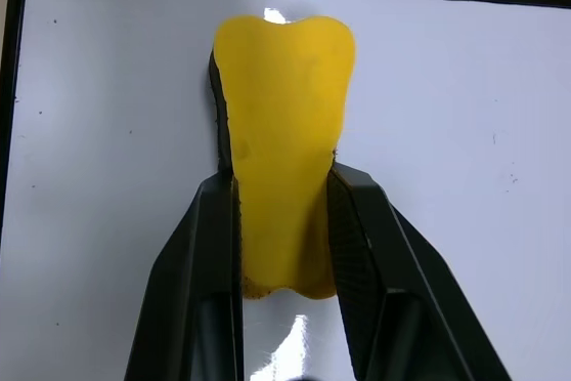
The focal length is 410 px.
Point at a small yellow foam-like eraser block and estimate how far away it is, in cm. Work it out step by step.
Location: (283, 73)
Endpoints: (284, 25), (284, 287)
Apparent size = 287 - 25 = 262 px
True size ~ 6.1 cm
Depth = focal length * true size / apparent size = 410 * 6.1 / 262 = 9.5 cm
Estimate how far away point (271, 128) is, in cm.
9.3
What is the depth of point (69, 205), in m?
0.100
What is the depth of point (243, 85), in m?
0.094
